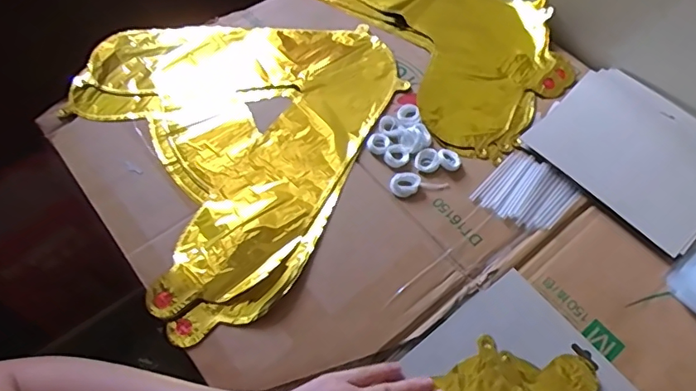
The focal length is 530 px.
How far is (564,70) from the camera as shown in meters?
0.667

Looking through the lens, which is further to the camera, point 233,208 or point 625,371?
point 233,208

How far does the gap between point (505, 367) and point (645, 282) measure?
175 mm

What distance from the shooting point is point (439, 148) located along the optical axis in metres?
0.601

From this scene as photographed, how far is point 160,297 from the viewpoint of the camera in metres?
0.500

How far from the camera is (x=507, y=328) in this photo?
1.592 ft

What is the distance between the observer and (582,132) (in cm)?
60.7

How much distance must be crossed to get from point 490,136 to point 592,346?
0.820 feet

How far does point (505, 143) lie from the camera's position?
606 mm

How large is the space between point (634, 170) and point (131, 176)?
561 mm

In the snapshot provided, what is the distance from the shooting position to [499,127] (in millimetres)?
616

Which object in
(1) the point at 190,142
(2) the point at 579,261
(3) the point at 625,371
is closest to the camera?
(3) the point at 625,371

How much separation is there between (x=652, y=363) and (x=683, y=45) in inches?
14.86

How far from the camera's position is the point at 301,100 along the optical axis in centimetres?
63.1

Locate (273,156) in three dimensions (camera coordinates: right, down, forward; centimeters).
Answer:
(-8.4, -4.4, 59.2)

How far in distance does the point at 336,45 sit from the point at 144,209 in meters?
0.317

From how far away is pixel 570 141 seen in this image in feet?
1.969

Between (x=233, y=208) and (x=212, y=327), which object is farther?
(x=233, y=208)

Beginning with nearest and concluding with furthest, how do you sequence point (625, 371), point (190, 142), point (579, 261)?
1. point (625, 371)
2. point (579, 261)
3. point (190, 142)

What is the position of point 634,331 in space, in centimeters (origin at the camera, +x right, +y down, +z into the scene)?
(26.8, 12.8, 49.3)

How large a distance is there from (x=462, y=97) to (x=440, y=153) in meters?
0.096

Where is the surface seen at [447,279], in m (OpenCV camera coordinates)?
(0.098, 0.083, 0.518)

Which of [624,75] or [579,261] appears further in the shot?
[624,75]
